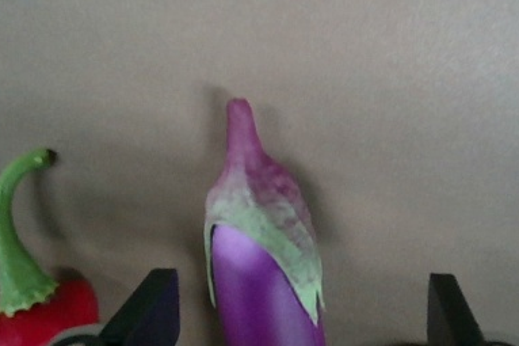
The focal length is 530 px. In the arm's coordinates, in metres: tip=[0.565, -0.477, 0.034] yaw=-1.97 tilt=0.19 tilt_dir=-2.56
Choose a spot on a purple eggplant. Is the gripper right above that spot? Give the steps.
Purple eggplant: at (267, 303)
Spot straight below the gripper: (303, 310)
Gap right in the picture ≈ -0.011 m
Gap up in the picture ≈ 0.005 m
Picture right, in the arm's axes = (cos(yaw), sin(yaw)) = (cos(-1.97), sin(-1.97)) = (-0.389, -0.921)
Picture up, in the arm's axes = (-sin(yaw), cos(yaw)) = (0.921, -0.389)
Move = gap right × picture right + gap up × picture up = -0.011 × (-0.389, -0.921) + 0.005 × (0.921, -0.389) = (0.009, 0.008) m
New position = tip + move = (0.565, -0.477) + (0.009, 0.008) = (0.574, -0.469) m
Length of the move = √(0.009² + 0.008²) = 0.012 m
Lined up (within 0.02 m)? 0.012 < 0.02, so yes
